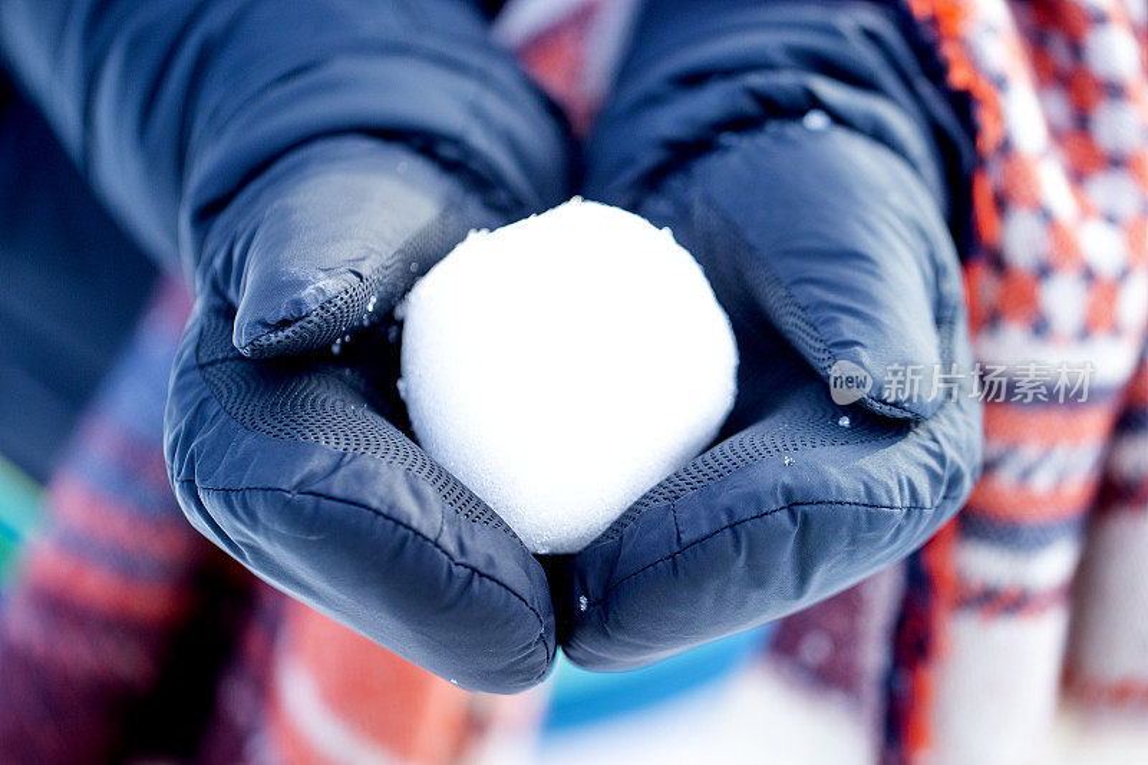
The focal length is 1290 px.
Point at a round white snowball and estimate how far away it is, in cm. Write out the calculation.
Location: (567, 366)
Opposite edges: (452, 472), (688, 254)
Span in the image = sqrt((688 - 452)^2 + (472 - 254)^2) = 321 px
Physical span: about 7.8 cm
Distance = focal length * physical span / span in the image = 1290 * 7.8 / 321 = 31.3 cm
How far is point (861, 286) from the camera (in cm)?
32.1
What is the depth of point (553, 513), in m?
0.306
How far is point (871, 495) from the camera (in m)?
0.297
